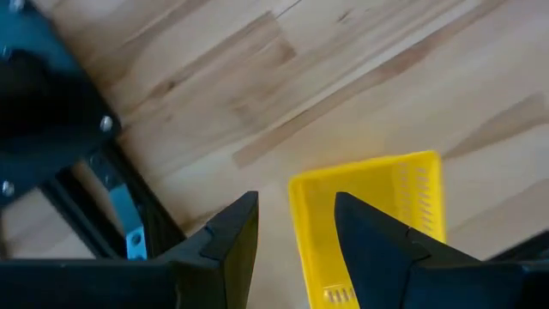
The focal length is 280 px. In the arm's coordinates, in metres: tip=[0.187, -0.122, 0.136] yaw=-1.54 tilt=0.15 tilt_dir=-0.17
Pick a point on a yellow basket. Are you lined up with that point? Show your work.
Yellow basket: at (395, 183)
Spot straight below the gripper: (282, 143)
Error right in the image ≈ 0.109 m
Error up in the image ≈ -0.037 m
Image right, in the arm's axes = (cos(yaw), sin(yaw)) = (cos(-1.54), sin(-1.54)) = (0.031, -1.000)
Image up, in the arm's axes = (-sin(yaw), cos(yaw)) = (1.000, 0.031)
Move = error right × image right + error up × image up = 0.109 × (0.031, -1.000) + (-0.037) × (1.000, 0.031) = (-0.034, -0.110) m
New position = tip + move = (0.187, -0.122) + (-0.034, -0.110) = (0.153, -0.232) m
Length of the move = √((-0.034)² + (-0.110)²) = 0.115 m
Lined up (within 0.02 m)? 0.115 ≥ 0.02, so no
